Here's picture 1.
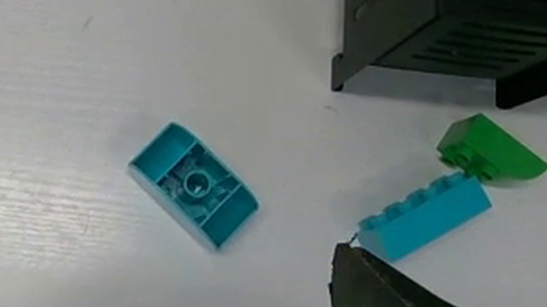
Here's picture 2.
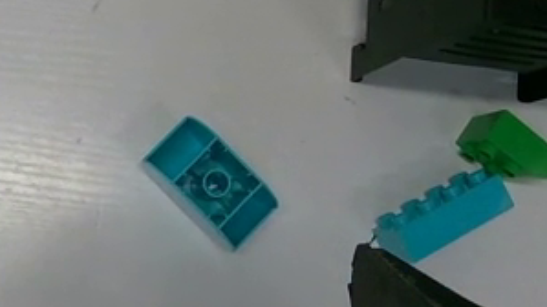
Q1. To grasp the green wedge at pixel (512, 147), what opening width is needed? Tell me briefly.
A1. The green wedge at pixel (512, 147) is roughly 0.029 m across.

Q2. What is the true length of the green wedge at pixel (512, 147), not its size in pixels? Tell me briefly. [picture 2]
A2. The longest side of the green wedge at pixel (512, 147) is approximately 0.046 m.

